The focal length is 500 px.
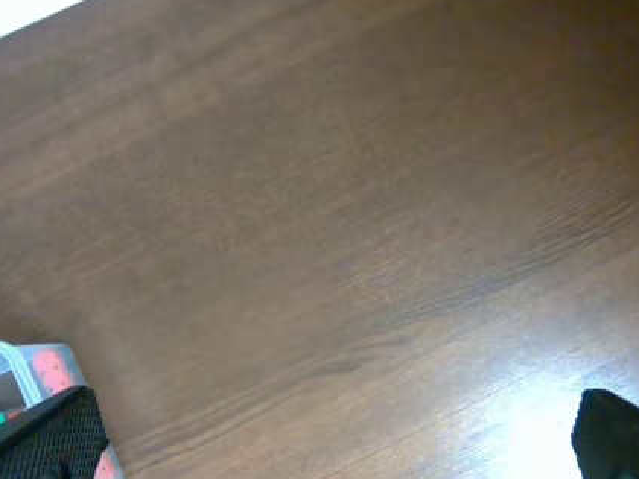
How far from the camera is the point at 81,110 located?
46.3cm

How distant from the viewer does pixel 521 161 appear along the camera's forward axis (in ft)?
1.479

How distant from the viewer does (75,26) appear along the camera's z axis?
471mm

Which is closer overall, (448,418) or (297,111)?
(448,418)

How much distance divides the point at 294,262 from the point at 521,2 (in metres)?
0.333

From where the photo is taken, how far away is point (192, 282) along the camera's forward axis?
445 mm

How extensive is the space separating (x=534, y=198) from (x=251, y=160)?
26.3 centimetres

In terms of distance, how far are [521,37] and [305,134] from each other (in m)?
0.229

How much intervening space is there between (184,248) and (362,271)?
0.530ft

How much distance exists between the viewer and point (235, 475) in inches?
16.87

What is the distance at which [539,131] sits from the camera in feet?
1.488

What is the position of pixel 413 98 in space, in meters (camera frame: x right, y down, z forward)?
(0.088, -0.133, 0.459)

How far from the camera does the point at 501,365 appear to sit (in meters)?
0.433

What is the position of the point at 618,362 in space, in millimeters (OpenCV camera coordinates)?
(267, 110, 432)

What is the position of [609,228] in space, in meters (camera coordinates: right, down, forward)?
(0.267, -0.010, 0.443)

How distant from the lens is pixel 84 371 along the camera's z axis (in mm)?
439

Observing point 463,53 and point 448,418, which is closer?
point 448,418

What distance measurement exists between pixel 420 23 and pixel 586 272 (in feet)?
0.918

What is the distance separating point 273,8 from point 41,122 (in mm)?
242

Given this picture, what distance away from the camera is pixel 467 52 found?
1.517 feet
